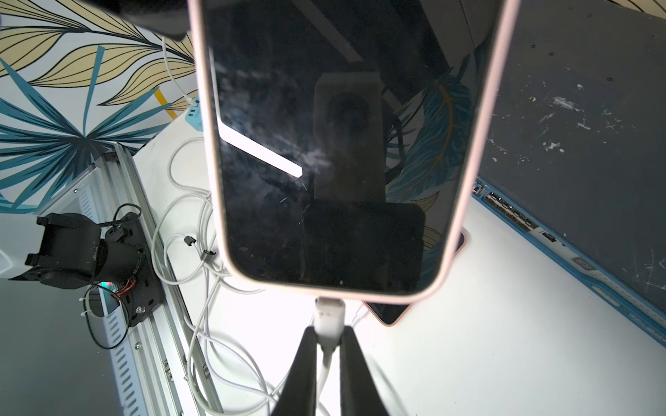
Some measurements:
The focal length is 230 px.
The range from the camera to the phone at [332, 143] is 62 mm.
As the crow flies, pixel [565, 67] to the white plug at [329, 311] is 414 mm.
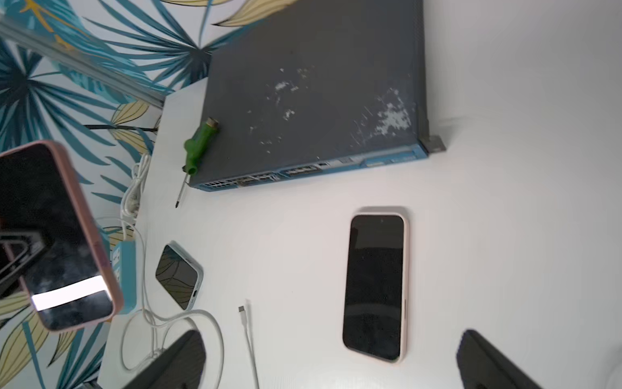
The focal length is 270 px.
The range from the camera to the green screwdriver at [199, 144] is 514 mm.
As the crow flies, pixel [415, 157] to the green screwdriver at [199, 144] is 388 mm.
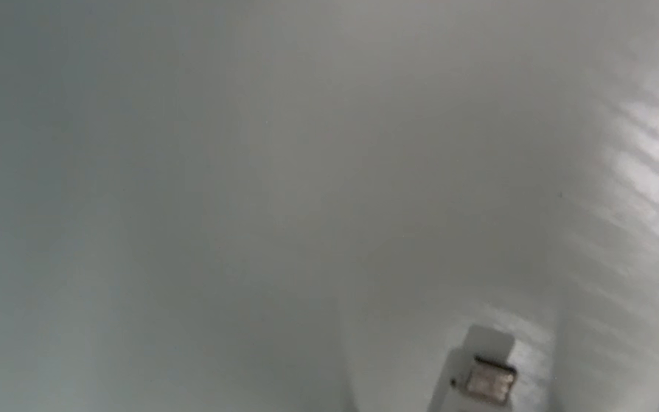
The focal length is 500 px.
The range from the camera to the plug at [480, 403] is 84 mm.
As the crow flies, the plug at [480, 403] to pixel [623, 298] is 30 mm.
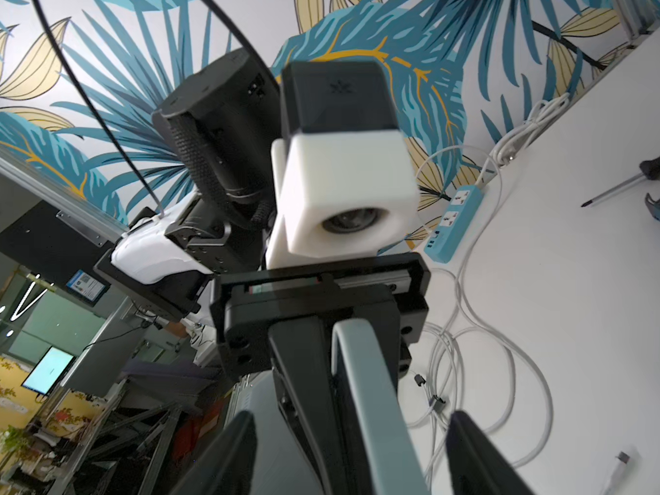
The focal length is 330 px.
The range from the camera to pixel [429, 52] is 614 mm.
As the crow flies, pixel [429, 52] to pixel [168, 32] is 474 mm.
